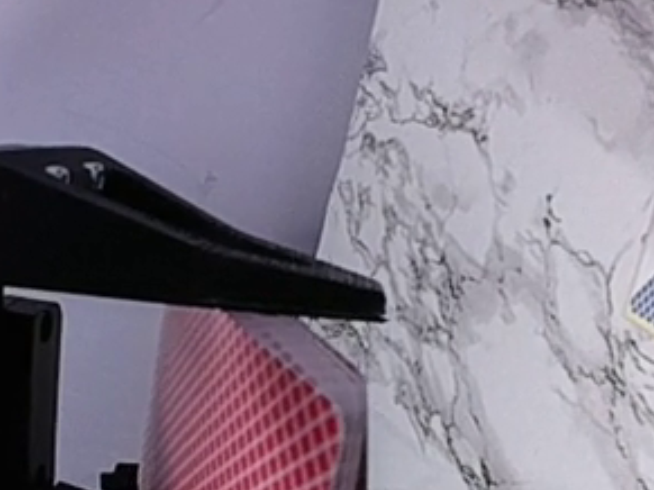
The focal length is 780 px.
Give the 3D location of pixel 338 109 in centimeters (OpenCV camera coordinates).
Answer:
(1.0, -10.3, 58.4)

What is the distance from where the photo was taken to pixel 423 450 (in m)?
0.39

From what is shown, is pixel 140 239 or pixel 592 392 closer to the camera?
pixel 140 239

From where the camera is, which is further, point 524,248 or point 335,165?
point 335,165

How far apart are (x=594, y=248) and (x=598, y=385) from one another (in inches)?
2.00

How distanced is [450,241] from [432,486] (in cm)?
12.3

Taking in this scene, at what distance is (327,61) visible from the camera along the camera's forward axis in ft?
1.86

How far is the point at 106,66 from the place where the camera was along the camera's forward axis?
0.53 meters

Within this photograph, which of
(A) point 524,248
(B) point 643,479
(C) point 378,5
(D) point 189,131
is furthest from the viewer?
(D) point 189,131

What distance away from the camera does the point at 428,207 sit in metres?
0.42

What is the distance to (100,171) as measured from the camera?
0.498 ft

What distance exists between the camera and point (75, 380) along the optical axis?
0.64m

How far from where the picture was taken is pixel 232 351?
12.0 centimetres

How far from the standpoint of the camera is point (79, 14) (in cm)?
50.9

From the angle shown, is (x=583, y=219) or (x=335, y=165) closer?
(x=583, y=219)

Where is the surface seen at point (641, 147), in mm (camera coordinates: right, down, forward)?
(113, -37, 264)

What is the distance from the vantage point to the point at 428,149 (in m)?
0.42

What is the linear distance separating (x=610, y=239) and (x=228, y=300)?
0.19 meters

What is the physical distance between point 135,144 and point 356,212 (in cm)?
17.6

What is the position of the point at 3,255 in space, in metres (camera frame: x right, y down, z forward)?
(-0.051, 0.001, 0.116)

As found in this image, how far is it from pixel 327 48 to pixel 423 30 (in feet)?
0.44

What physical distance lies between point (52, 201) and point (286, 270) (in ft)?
0.13

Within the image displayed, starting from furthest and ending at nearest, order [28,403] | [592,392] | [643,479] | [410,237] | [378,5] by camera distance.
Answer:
[378,5]
[410,237]
[592,392]
[643,479]
[28,403]
